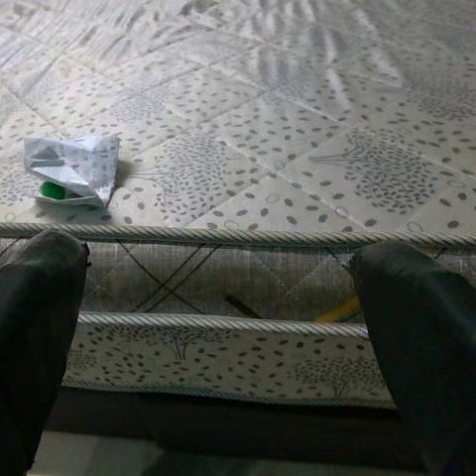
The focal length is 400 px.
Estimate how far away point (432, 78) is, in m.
0.410
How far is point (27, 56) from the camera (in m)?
0.565
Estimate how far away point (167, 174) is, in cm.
33.5
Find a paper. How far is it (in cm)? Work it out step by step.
Location: (80, 164)
Opposite edges: (25, 166), (115, 171)
Size in pixels = sqrt((115 - 25)^2 + (171 - 166)^2) = 90 px
Real size: about 6.9 cm
Depth = focal length * real size / size in pixels = 400 * 6.9 / 90 = 30.7 cm
